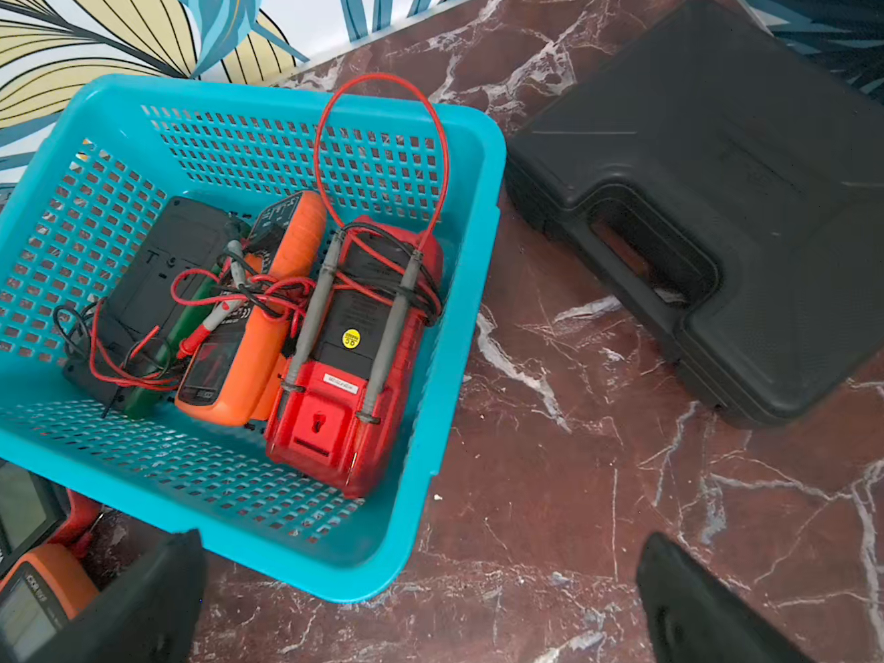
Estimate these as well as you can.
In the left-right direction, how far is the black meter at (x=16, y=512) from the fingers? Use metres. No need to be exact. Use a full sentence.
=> Relative to the jaws, the side-to-side position of the black meter at (x=16, y=512) is 0.30 m left.
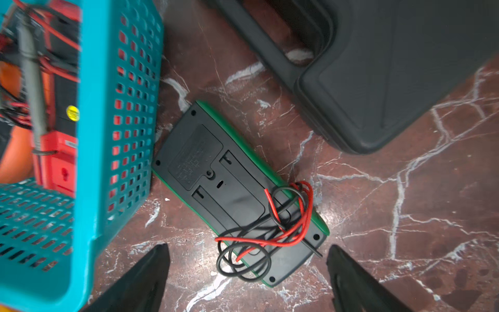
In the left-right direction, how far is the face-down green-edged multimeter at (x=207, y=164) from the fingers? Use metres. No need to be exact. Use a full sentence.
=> Relative to the jaws, the side-to-side position of the face-down green-edged multimeter at (x=207, y=164) is 0.04 m left.
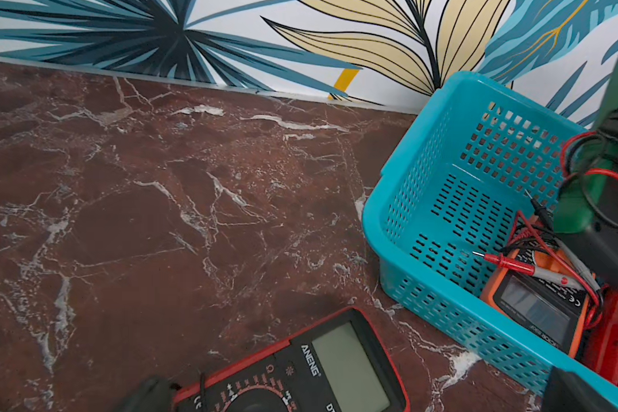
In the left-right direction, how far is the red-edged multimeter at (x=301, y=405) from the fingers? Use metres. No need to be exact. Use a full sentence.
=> Relative to the jaws, the side-to-side position of the red-edged multimeter at (x=301, y=405) is 0.04 m left.
